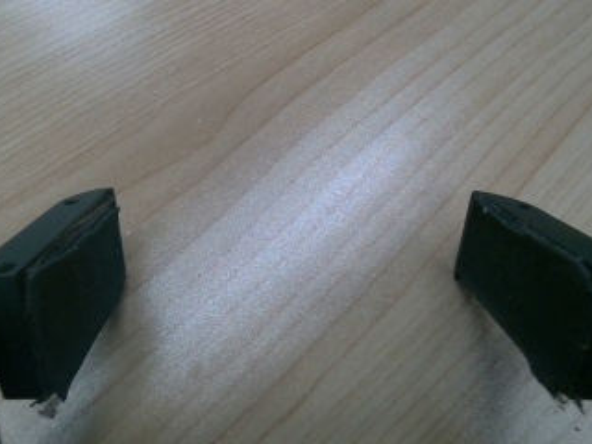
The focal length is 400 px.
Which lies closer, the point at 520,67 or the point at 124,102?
the point at 124,102

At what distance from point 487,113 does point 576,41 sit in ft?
0.163

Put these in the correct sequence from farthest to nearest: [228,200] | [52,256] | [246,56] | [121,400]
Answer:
[246,56] > [228,200] > [121,400] > [52,256]

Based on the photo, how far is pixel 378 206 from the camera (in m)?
0.113

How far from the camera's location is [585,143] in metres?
0.128

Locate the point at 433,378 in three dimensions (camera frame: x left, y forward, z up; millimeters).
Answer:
(-32, 96, -36)

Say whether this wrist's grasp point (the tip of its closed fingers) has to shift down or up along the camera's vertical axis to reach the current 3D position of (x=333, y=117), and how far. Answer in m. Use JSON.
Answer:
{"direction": "up", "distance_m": 0.034}

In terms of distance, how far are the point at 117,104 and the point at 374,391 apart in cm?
10.7

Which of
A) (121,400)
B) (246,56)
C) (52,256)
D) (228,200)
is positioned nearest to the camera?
(52,256)

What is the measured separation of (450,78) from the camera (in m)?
0.134

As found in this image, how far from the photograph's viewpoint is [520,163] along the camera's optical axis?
12.3cm

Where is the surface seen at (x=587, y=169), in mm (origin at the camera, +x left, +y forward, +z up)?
(-85, 125, 16)

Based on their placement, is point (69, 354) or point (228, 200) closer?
point (69, 354)

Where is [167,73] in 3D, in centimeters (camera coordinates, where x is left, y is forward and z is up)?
(4.1, 12.5, 4.7)

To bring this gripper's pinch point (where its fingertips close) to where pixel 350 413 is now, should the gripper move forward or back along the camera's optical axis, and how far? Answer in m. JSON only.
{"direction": "back", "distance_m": 0.021}

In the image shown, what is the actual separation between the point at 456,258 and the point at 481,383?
3.1 centimetres

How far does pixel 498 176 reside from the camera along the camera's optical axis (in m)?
0.120

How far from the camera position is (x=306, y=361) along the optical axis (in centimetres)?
9.4

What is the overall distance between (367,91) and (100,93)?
0.083m

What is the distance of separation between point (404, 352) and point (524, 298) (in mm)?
30

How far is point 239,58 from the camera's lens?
130mm

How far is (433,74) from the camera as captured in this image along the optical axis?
0.134 m

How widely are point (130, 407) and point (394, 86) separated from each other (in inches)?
4.63

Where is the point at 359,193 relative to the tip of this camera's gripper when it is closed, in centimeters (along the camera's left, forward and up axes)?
(-1.7, 0.2, 1.0)

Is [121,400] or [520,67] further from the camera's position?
[520,67]

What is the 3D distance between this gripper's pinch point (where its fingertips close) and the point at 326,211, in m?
0.009

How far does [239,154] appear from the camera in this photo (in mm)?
115
